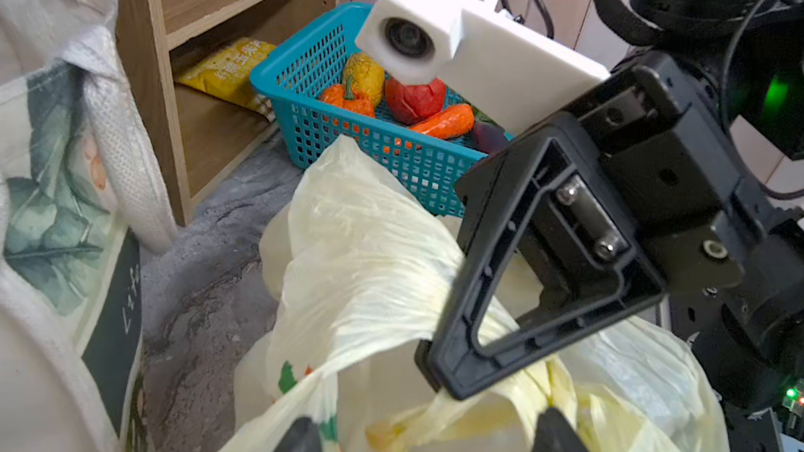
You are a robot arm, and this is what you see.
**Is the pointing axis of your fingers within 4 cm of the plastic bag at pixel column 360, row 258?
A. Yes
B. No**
A

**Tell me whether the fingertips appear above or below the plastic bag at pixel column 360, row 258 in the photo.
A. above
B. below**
B

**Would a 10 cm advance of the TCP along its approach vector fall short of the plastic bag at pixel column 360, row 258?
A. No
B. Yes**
A

